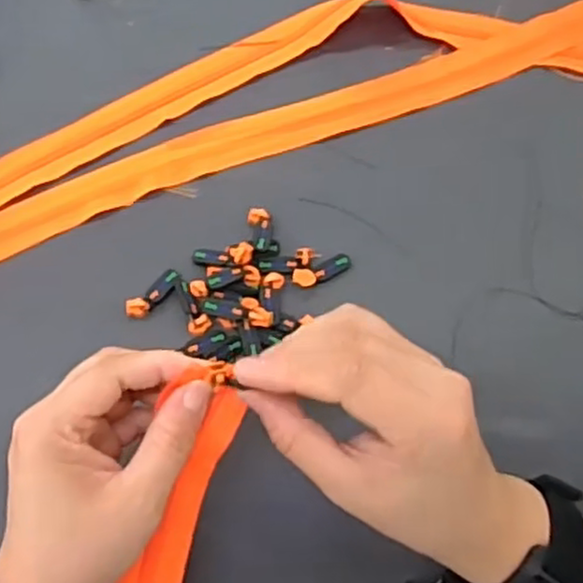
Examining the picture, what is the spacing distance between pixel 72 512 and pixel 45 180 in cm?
24.6

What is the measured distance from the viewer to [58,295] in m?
0.423

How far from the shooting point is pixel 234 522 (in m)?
0.375

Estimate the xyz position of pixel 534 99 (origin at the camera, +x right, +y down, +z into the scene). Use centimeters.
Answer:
(16.5, -13.3, 51.5)

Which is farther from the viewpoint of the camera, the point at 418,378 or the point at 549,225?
the point at 549,225

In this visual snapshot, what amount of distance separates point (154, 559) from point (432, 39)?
1.286ft

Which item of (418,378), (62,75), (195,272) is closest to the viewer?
(418,378)

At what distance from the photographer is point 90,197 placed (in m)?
0.452

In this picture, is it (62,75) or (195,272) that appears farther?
(62,75)

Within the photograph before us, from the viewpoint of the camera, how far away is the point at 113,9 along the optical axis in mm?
502

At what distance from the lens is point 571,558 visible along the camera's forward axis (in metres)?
0.327

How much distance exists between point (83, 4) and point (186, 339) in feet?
0.863

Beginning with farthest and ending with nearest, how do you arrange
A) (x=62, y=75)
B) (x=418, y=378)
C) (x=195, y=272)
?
1. (x=62, y=75)
2. (x=195, y=272)
3. (x=418, y=378)

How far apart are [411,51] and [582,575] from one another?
0.352 meters

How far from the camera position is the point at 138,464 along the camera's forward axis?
0.978ft

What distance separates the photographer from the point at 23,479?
286 mm

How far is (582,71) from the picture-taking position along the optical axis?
523 millimetres

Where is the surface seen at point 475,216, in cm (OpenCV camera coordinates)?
(11.8, -5.0, 48.5)

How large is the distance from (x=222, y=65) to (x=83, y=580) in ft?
1.139

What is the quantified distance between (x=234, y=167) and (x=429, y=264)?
0.140 meters

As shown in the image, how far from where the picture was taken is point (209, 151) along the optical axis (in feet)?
1.542

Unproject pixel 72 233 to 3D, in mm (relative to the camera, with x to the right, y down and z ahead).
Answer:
(-140, -37, 439)
